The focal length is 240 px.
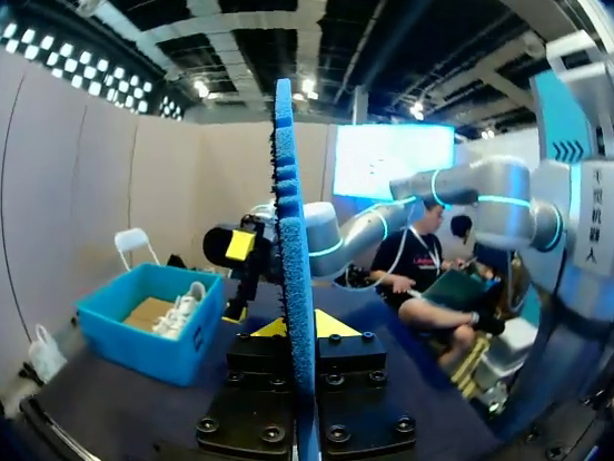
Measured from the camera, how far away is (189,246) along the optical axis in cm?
260.7

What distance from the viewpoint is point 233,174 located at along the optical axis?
244.0cm

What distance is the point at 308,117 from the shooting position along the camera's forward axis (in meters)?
6.542

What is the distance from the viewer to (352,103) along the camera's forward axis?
20.178 ft

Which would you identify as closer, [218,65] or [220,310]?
[220,310]

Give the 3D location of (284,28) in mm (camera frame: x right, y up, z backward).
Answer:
(-432, 3797, -3213)

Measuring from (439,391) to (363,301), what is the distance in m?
0.557

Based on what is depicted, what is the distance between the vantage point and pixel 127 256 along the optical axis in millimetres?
1911

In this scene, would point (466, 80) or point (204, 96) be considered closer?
point (466, 80)

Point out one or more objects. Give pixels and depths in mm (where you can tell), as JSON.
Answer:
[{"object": "insole", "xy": [294, 284]}, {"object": "white shoe", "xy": [182, 306], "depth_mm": 540}]

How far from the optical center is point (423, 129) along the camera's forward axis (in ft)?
5.142

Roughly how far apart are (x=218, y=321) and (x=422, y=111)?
7.364 m

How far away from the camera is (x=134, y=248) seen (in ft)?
4.916

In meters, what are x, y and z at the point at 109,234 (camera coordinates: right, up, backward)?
(-1.868, -0.059, -1.650)

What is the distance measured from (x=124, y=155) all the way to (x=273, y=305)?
2.081 m

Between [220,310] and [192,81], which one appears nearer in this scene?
[220,310]

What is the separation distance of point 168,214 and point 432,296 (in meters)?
2.568

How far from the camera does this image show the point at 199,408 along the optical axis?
0.337 meters
